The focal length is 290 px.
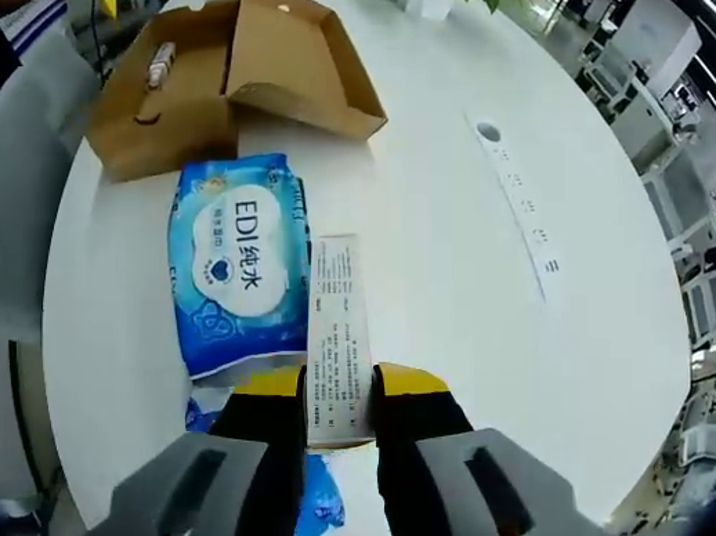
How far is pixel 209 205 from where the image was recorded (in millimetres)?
219

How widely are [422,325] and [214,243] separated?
0.19 m

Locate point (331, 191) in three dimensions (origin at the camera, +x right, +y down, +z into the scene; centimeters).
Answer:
(-2.7, -7.7, 28.4)

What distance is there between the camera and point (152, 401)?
0.618 ft

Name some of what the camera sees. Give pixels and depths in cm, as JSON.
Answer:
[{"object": "table", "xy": [423, 160], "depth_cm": 32.1}, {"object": "white power strip", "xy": [513, 195], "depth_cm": 33.2}, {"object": "shoe box", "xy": [223, 64], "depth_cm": 32.6}, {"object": "blue soft wipes pack", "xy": [238, 264], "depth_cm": 20.8}, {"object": "slim white printed carton", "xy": [337, 347], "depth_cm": 12.3}]

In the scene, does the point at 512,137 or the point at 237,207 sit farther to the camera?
the point at 512,137

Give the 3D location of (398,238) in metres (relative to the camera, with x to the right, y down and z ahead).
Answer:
(0.040, -0.028, 0.280)

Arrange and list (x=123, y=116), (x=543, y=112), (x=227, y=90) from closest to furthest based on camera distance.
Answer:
(x=227, y=90) → (x=123, y=116) → (x=543, y=112)

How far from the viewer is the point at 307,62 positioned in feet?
0.99

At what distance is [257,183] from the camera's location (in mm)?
232

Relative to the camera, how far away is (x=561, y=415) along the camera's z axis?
9.73 inches

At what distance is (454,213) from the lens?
30.3 cm

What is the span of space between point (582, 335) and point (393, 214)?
0.953ft

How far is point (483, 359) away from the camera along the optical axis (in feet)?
0.83

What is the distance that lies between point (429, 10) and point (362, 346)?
75.5cm

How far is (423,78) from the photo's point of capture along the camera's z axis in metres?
0.39

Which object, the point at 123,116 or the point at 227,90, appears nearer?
the point at 227,90

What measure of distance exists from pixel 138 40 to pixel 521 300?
596mm
